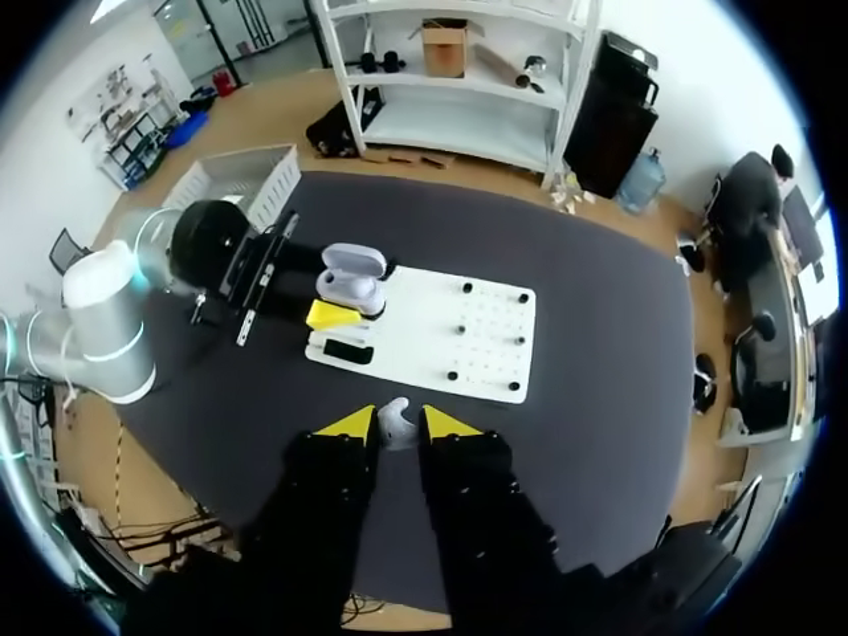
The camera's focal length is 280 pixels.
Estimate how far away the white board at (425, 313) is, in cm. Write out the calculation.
Real size: about 15.8 cm
Endpoints: (414, 385), (433, 271)
Size in the image = sqrt((433 - 414)^2 + (385 - 271)^2) = 116 px
Depth = focal length * real size / size in the image = 280 * 15.8 / 116 = 38.1 cm
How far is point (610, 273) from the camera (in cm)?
37.7
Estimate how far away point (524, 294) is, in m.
0.36
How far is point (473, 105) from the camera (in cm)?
148.0
